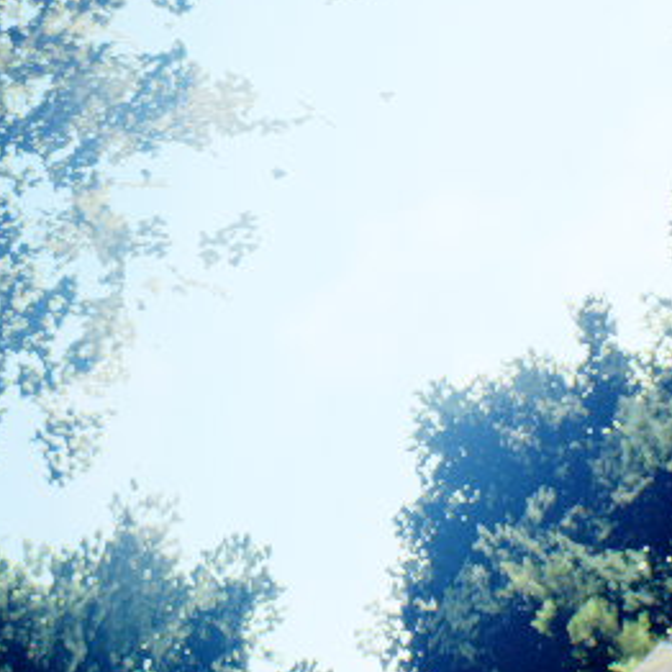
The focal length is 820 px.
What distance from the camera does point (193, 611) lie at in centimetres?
3860

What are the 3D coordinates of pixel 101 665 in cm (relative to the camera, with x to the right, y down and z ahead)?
(-1079, 1454, 4228)

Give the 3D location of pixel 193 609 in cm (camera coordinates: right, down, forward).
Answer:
(-660, 1213, 4210)

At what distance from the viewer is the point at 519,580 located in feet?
140

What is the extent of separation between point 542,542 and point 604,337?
55.1 ft

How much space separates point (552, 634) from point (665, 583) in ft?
26.2

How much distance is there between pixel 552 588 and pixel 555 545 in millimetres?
8348

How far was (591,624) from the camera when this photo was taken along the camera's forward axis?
40.0 meters

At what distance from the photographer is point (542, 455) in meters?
57.0

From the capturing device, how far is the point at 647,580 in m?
50.2

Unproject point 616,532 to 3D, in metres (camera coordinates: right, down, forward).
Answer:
(16.64, 10.90, 51.40)

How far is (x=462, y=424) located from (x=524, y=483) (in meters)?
6.83

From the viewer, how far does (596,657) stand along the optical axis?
3963 cm

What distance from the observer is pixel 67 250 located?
37.6 ft

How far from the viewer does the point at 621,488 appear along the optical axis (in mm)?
49243

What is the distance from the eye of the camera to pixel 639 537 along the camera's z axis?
48967mm
